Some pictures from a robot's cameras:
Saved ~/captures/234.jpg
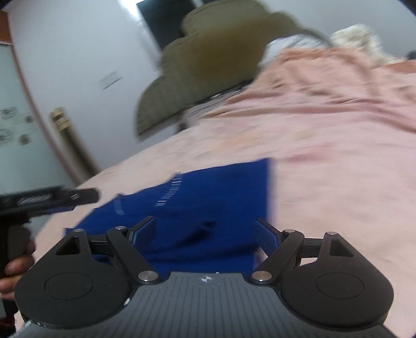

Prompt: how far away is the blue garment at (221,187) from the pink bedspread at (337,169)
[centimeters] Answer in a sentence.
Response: In the real scene, the pink bedspread at (337,169) and the blue garment at (221,187) are separated by 17.2cm, point to point.

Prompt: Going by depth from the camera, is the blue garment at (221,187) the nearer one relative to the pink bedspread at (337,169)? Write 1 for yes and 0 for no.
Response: 0

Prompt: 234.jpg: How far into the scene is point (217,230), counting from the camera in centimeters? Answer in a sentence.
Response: From where the picture was taken, point (217,230) is about 22.2cm away.

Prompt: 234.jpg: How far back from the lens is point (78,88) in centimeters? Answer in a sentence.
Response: Relative to the camera, point (78,88) sits at a depth of 124.4cm.

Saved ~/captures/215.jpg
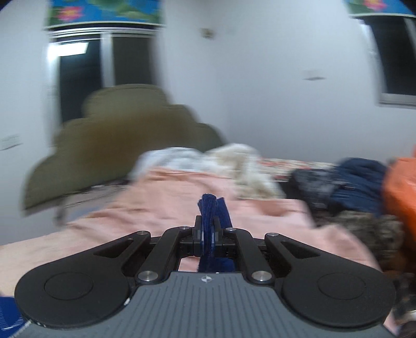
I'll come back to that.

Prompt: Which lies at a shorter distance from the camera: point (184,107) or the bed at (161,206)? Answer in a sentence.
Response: In the comparison between point (184,107) and the bed at (161,206), the closer to the camera is the bed at (161,206).

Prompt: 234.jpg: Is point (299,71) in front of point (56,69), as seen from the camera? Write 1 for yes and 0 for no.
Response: 1

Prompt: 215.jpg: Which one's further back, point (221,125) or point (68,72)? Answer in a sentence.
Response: Of point (221,125) and point (68,72), the one farther from the camera is point (221,125).

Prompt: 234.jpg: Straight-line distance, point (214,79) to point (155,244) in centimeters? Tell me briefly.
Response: From point (214,79) to point (155,244) it is 144.6cm.

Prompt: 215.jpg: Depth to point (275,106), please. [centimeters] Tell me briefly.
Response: In camera coordinates, point (275,106) has a depth of 169.1cm.

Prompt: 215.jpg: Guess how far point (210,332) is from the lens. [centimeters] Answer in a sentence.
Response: Seen from the camera, point (210,332) lies at a depth of 3.4cm.

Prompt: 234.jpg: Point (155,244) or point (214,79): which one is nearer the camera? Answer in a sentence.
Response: Between point (214,79) and point (155,244), the nearer to the camera turns out to be point (155,244).

